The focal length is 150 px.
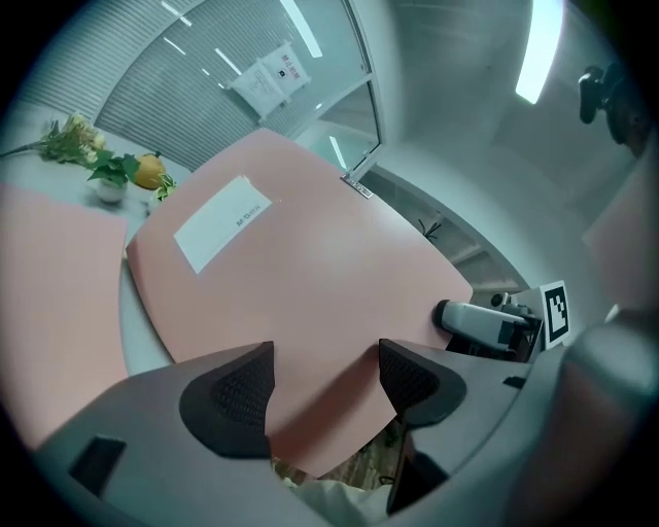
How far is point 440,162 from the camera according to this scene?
5.104 feet

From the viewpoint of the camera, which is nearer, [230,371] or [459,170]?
[230,371]

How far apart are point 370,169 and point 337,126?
2.786 ft

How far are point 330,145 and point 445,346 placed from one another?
2.489 metres

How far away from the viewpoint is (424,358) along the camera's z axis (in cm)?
4.5

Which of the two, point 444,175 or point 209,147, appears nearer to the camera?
point 209,147

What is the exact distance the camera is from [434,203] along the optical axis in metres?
1.633

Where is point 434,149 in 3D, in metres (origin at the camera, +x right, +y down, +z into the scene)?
(1.462, -1.608, 1.593)

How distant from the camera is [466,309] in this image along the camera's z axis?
0.109 m

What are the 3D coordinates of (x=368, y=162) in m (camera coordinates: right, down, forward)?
(0.526, -1.363, 1.775)

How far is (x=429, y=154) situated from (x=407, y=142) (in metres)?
0.385

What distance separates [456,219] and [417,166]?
85.6 centimetres

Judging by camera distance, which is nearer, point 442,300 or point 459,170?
point 442,300

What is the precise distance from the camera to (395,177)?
5.951ft

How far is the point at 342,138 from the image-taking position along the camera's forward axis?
1.822m

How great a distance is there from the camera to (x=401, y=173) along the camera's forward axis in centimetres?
173.9

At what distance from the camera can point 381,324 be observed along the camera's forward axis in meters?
0.115

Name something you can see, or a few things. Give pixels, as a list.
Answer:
- flat pink folder (50,289)
